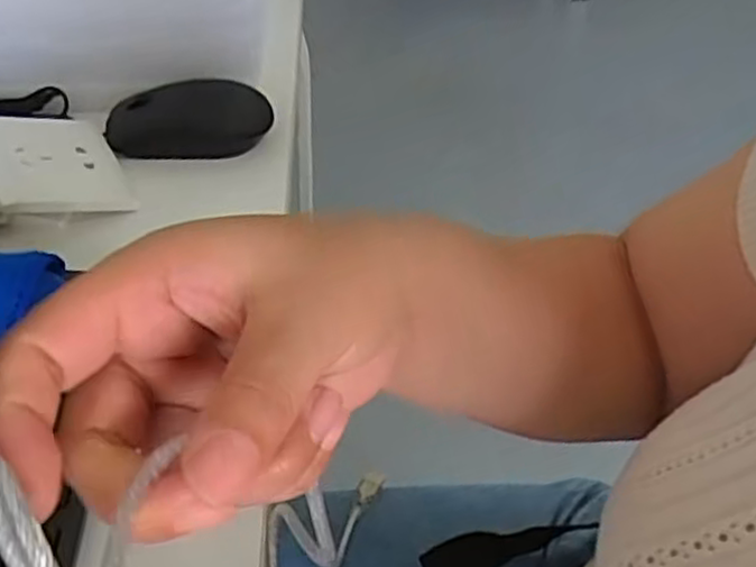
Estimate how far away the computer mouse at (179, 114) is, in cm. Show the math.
Edge pixels: (106, 119), (273, 119)
Physical size ≈ 11.2 cm
Size in the image = 273 − 106 = 167 px
Focal length ≈ 790 px
Depth = focal length × physical size ÷ size in the image = 790 × 11.2 ÷ 167 = 53.0 cm
